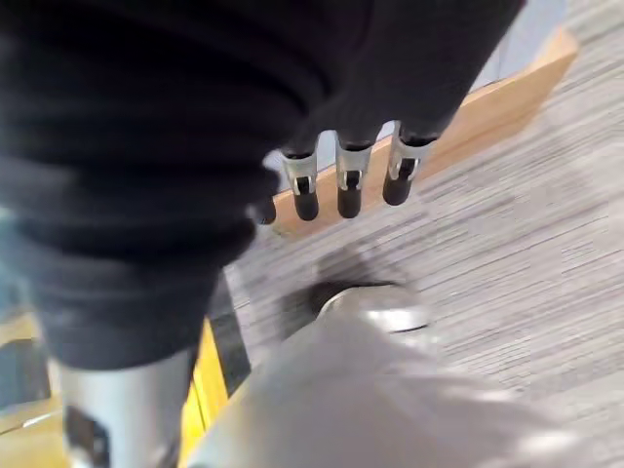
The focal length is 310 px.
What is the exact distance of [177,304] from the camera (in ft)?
0.21

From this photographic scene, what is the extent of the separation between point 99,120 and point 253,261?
604mm

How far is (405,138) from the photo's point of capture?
116mm

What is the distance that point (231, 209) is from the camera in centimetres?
6.5

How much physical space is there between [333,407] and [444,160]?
0.55 metres

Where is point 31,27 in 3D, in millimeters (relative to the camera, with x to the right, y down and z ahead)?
(-33, -27, 37)

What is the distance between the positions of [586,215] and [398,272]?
322 millimetres

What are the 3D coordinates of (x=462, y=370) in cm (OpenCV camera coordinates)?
(28.5, 20.8, 53.3)

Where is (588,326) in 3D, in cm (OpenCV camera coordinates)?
(47.2, 12.5, 49.7)

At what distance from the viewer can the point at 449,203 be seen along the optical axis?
0.59 m

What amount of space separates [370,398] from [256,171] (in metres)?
0.13

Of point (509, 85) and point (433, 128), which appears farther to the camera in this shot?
point (509, 85)

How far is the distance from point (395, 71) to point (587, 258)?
0.64 m

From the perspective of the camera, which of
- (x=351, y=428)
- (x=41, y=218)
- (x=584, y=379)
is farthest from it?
(x=584, y=379)

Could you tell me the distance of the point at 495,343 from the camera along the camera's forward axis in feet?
1.73

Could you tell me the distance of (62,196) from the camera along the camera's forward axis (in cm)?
4.6

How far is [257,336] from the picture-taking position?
1.969ft

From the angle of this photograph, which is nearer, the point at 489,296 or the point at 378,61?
the point at 378,61

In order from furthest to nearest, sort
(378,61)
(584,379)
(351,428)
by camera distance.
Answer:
(584,379) → (351,428) → (378,61)

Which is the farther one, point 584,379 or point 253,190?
point 584,379

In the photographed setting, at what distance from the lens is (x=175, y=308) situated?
0.212 feet

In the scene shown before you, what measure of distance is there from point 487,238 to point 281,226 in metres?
0.38

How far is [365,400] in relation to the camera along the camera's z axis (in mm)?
152
